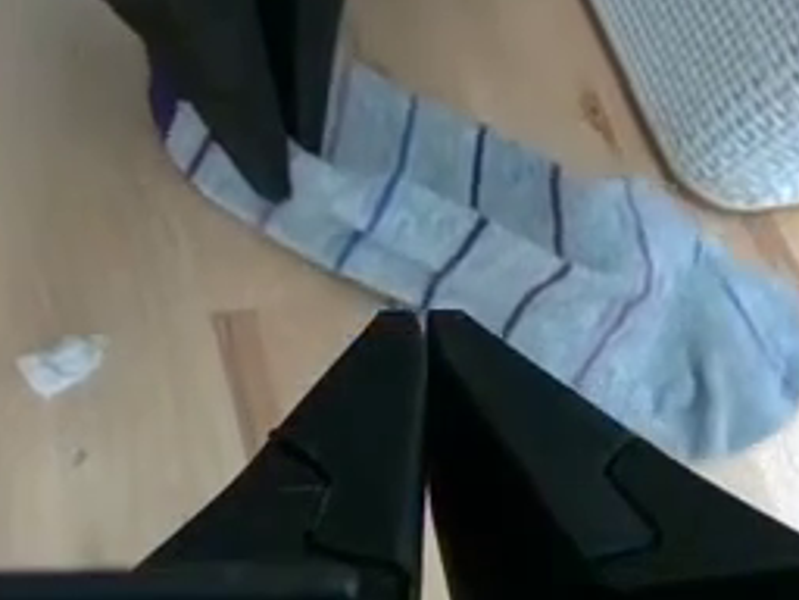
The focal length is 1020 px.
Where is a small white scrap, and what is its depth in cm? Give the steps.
Pixel: (57, 364)
Endpoints: (26, 381), (104, 349)
Span in the image = √((104 − 26)² + (381 − 349)²) = 84 px
Physical span ≈ 1.7 cm
Depth = focal length × physical span ÷ span in the image = 1020 × 1.7 ÷ 84 = 20.6 cm
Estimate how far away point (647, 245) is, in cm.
26.8
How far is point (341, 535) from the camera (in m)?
0.06
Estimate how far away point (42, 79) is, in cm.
24.8
